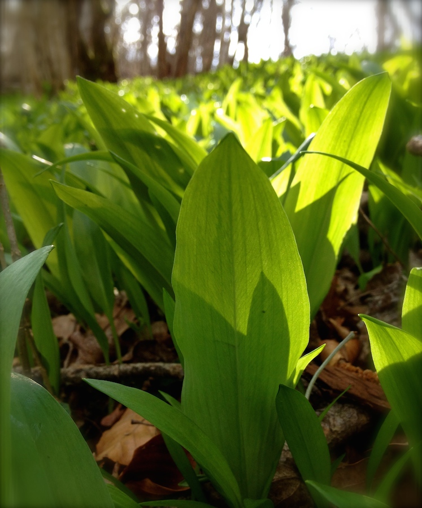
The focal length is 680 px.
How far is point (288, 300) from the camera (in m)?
0.259
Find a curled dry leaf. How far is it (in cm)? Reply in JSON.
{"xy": [153, 471], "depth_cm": 32.9}
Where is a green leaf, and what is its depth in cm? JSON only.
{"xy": [237, 309], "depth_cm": 25.8}
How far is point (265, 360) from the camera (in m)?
0.262
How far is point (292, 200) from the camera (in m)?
0.330
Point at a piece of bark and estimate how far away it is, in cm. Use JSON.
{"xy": [115, 372], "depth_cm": 37.1}
